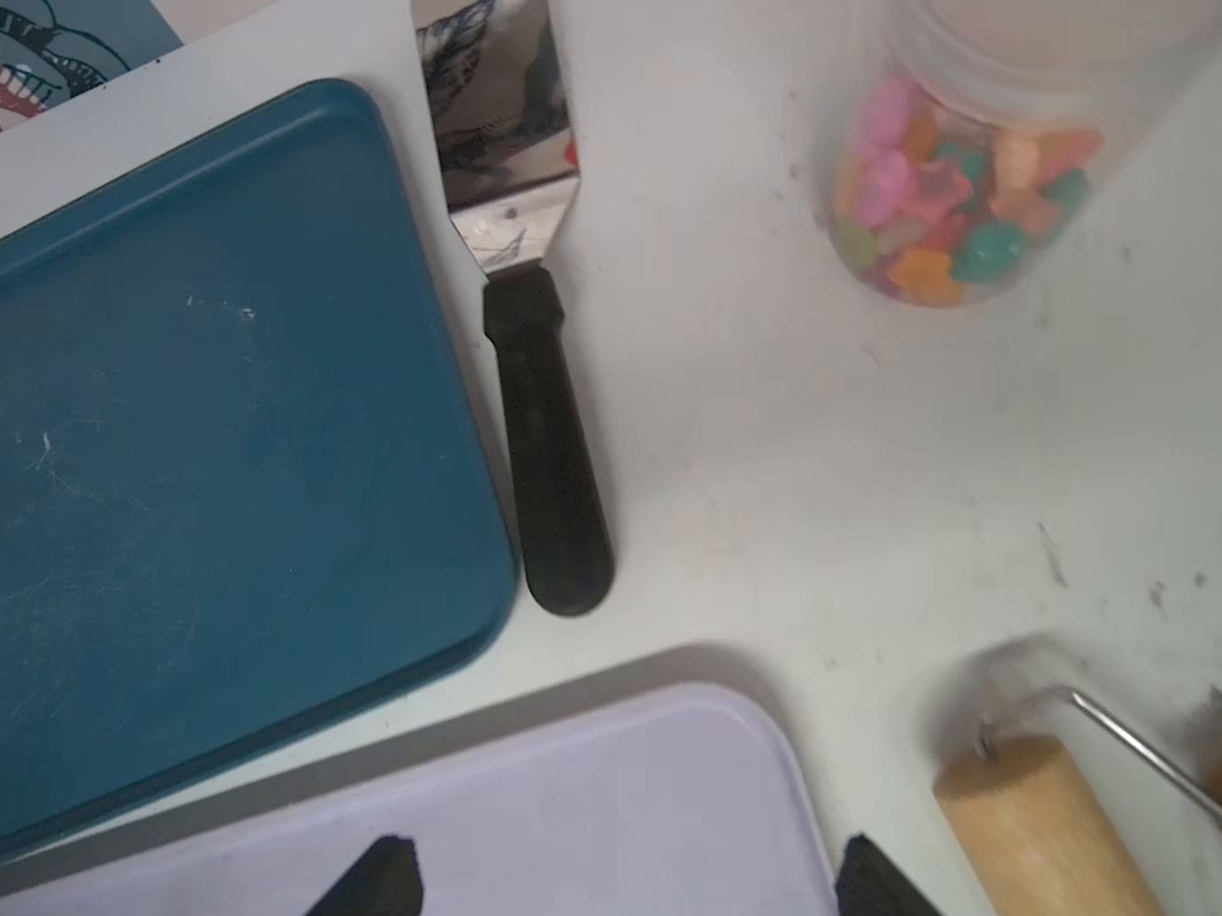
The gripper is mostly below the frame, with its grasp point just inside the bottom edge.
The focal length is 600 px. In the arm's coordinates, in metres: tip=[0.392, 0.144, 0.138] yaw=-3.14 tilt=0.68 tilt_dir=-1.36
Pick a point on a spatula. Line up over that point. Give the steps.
Spatula: pixel (549, 442)
Going straight down, the gripper lands at: (679, 750)
Offset right in the image: about -0.047 m
Offset up in the image: about 0.104 m
Image right, in the arm's axes = (cos(yaw), sin(yaw)) = (cos(-3.14), sin(-3.14)) = (-1.000, -0.002)
Image up, in the arm's axes = (-sin(yaw), cos(yaw)) = (0.002, -1.000)
Move = offset right * image right + offset up * image up = -0.047 * (-1.000, -0.002) + 0.104 * (0.002, -1.000) = (0.047, -0.104) m
Goal = tip + move = (0.392, 0.144) + (0.047, -0.104) = (0.439, 0.040) m
Distance to move = sqrt(0.047^2 + (-0.104)^2) = 0.114 m
Lined up to begin with (within 0.02 m)? 0.114 >= 0.02, so no
